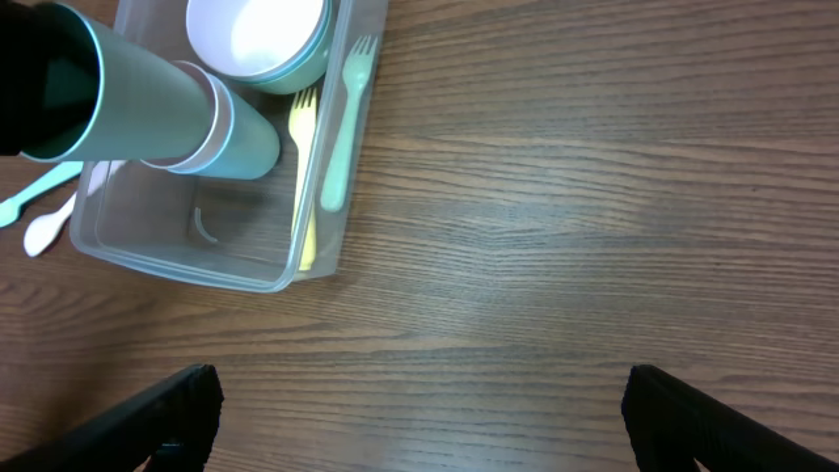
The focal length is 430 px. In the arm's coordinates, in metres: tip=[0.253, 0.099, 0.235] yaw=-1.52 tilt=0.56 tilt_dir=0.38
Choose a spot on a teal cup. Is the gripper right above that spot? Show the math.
Teal cup: pixel (147, 125)
Spot straight below the gripper: (479, 308)
Offset right in the image: about -0.168 m
Offset up in the image: about 0.107 m
Image right, in the arm's axes = (cos(yaw), sin(yaw)) = (cos(-1.52), sin(-1.52)) = (0.051, -0.999)
Image up, in the arm's axes = (-sin(yaw), cos(yaw)) = (0.999, 0.051)
Move = offset right * image right + offset up * image up = -0.168 * (0.051, -0.999) + 0.107 * (0.999, 0.051) = (0.098, 0.173) m
New position = tip + move = (0.253, 0.099) + (0.098, 0.173) = (0.351, 0.272) m
Length of the move = sqrt(0.098^2 + 0.173^2) = 0.199 m
Lined up (within 0.02 m)? 0.199 >= 0.02, so no
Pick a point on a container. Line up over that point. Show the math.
Container: pixel (197, 230)
Spot straight below the gripper: (479, 308)
Offset right in the image: about -0.261 m
Offset up in the image: about 0.067 m
Image right, in the arm's axes = (cos(yaw), sin(yaw)) = (cos(-1.52), sin(-1.52)) = (0.051, -0.999)
Image up, in the arm's axes = (-sin(yaw), cos(yaw)) = (0.999, 0.051)
Move = offset right * image right + offset up * image up = -0.261 * (0.051, -0.999) + 0.067 * (0.999, 0.051) = (0.054, 0.264) m
New position = tip + move = (0.253, 0.099) + (0.054, 0.264) = (0.307, 0.363) m
Length of the move = sqrt(0.054^2 + 0.264^2) = 0.269 m
Lined up already (within 0.02 m)? 0.269 >= 0.02, so no
